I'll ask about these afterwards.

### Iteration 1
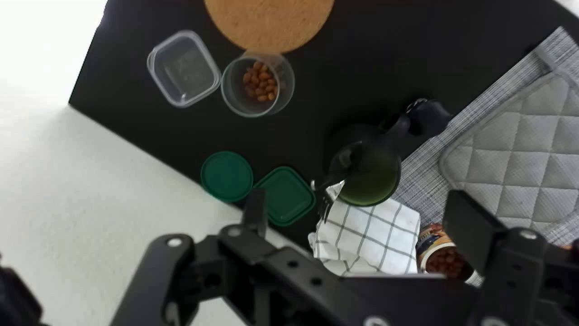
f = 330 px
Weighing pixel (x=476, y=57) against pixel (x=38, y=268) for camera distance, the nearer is pixel (x=38, y=268).
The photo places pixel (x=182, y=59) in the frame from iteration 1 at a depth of 0.49 metres.
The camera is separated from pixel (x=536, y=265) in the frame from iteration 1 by 0.09 metres.

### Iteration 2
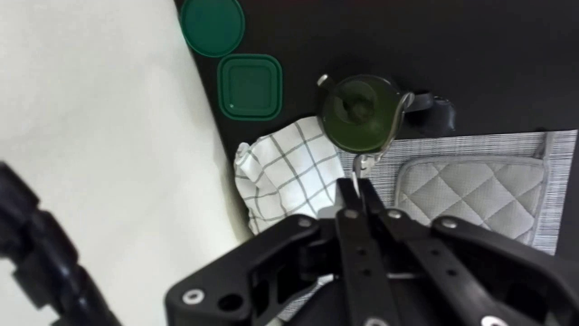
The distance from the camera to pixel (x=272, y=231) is 0.11 metres.
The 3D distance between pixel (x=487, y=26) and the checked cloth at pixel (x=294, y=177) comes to 0.31 metres.

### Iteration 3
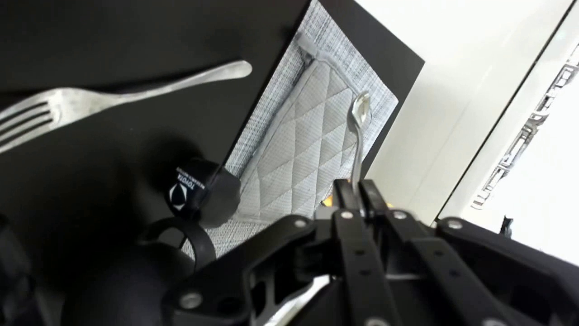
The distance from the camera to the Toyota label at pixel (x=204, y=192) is 0.26 metres.
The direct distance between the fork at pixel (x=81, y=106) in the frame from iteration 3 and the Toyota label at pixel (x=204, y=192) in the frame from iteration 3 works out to 0.10 metres.
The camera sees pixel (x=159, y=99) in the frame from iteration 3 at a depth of 0.23 metres.
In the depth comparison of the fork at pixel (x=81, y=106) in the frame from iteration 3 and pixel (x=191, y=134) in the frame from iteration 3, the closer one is the fork at pixel (x=81, y=106) in the frame from iteration 3.
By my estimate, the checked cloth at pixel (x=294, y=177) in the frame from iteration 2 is 0.44 metres from the camera.
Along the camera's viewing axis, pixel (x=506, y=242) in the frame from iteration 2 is 0.11 metres out.
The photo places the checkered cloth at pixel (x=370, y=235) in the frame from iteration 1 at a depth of 0.49 metres.
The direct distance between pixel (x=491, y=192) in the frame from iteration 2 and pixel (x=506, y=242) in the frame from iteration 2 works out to 0.42 metres.
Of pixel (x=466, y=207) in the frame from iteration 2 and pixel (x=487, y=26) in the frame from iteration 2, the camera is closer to pixel (x=487, y=26) in the frame from iteration 2.
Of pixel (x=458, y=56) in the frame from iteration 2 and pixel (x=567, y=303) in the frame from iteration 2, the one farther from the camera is pixel (x=458, y=56) in the frame from iteration 2.
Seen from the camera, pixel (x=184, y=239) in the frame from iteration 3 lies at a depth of 0.31 metres.
